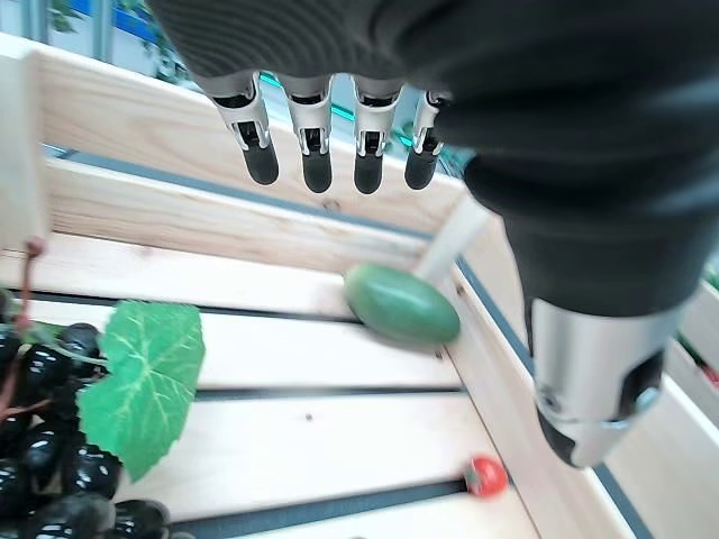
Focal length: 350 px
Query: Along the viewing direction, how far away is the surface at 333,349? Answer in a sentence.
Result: Relative to the camera, the surface at 333,349 sits at a depth of 267 mm.
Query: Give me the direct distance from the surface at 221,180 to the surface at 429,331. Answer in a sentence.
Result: From the surface at 221,180 to the surface at 429,331 it is 197 mm.
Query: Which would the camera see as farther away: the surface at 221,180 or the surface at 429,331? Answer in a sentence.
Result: Of the surface at 221,180 and the surface at 429,331, the more remote from the camera is the surface at 429,331.
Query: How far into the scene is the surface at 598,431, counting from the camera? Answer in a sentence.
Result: The surface at 598,431 appears at a camera distance of 74 mm.
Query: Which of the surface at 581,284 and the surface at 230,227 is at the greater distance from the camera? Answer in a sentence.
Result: Depth comparison of the surface at 581,284 and the surface at 230,227: the farther is the surface at 230,227.
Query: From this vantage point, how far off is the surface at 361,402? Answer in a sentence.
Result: The camera's distance to the surface at 361,402 comes out to 245 mm.
